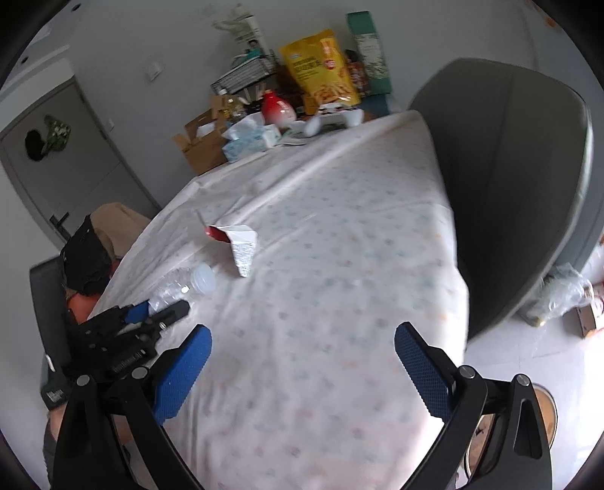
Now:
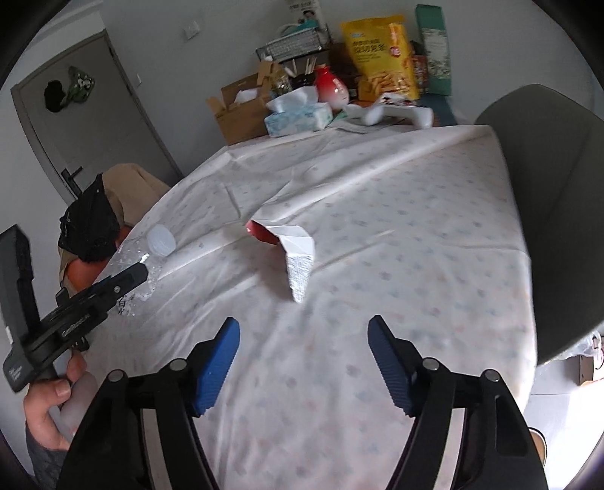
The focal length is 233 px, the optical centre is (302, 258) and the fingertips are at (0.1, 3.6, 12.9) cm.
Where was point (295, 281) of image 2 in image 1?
[240, 261]
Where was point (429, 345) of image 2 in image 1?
[342, 288]
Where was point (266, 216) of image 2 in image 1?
[223, 224]
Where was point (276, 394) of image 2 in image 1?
[230, 345]
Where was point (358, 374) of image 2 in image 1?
[287, 317]
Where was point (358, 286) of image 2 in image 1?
[287, 257]
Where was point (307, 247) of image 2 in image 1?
[250, 237]
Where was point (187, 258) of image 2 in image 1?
[168, 266]
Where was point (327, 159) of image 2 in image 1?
[269, 171]
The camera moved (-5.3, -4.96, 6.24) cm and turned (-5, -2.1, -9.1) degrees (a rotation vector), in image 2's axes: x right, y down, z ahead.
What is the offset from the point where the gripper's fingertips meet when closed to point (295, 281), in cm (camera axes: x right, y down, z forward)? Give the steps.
Same point in image 1: (240, 261)
Lens distortion: small
Without the rotation = (240, 261) rotated by (5, 2.1, 9.1) degrees = (251, 232)
Shift in y = 232 − 281 = -49 px
Pixels from centre = 232 − 258 = -26 px
Depth = (focal length × move down − pixels from centre × move ahead) / shift = (233 × (-4.96) − (-26) × 6.24) / (-49) = (-1155.68 − (-162.24)) / (-49) = -993.44 / (-49) = 20.3 cm
Right of the camera = (x − centre x) × depth / focal length = (295 − 302) × 20.3 / 233 = -0.6 cm
Down from the camera = (y − centre y) × depth / focal length = (281 − 258) × 20.3 / 233 = 2.0 cm
Offset = (right, down, depth) − fingertips = (-0.6, 2.0, 20.3) − (0.1, 3.6, 12.9) = (-0.7, -1.6, 7.4) cm
Between the fingers? no
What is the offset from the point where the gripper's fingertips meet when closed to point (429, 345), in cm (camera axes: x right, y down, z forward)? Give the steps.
Same point in image 1: (342, 288)
Lens distortion: too large to triangulate
Depth by eye ≈ 14.4 cm
Right of the camera ≈ 9.3 cm
Down from the camera ≈ 6.4 cm
Offset = (right, down, depth) − fingertips = (9.3, 6.4, 14.4) − (0.1, 3.6, 12.9) = (9.2, 2.8, 1.5) cm
Between the fingers? no
